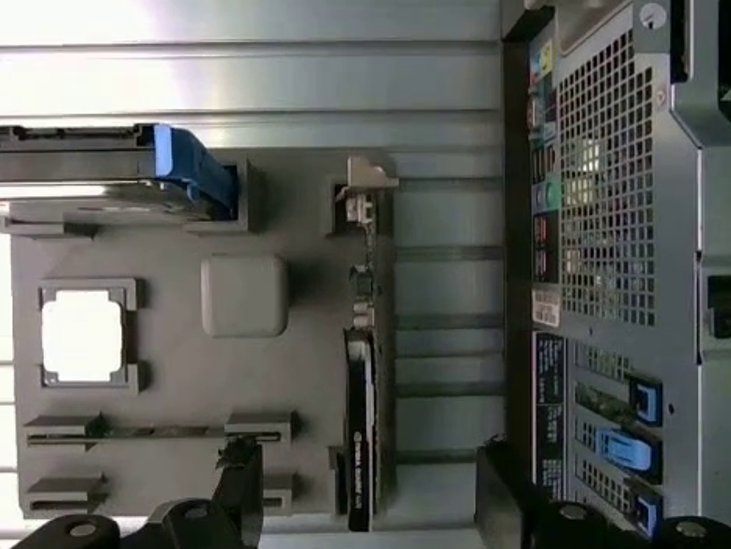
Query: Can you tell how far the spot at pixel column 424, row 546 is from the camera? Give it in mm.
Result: Maybe 362 millimetres.
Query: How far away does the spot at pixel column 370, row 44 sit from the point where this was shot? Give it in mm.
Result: Its depth is about 353 millimetres.
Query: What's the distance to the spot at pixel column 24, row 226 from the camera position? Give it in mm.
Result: Its depth is about 302 millimetres.
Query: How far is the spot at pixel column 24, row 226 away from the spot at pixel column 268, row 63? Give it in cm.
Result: I'd say 16.0 centimetres.
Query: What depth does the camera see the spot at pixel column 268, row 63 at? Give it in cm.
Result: Estimated at 35.0 centimetres.
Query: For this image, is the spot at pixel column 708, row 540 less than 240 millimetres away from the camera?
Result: Yes.
